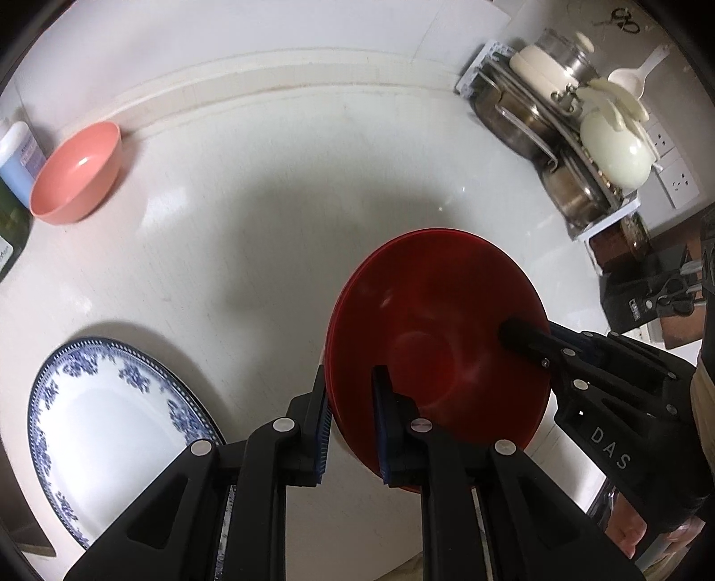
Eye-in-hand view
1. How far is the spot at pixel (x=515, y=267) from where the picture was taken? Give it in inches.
4.8
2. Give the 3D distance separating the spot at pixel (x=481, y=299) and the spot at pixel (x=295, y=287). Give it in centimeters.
13.9
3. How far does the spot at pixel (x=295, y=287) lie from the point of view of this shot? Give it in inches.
8.5
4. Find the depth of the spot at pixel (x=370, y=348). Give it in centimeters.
14.1
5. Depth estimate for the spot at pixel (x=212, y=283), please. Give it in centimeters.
19.7
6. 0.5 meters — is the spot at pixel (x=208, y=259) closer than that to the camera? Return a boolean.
true
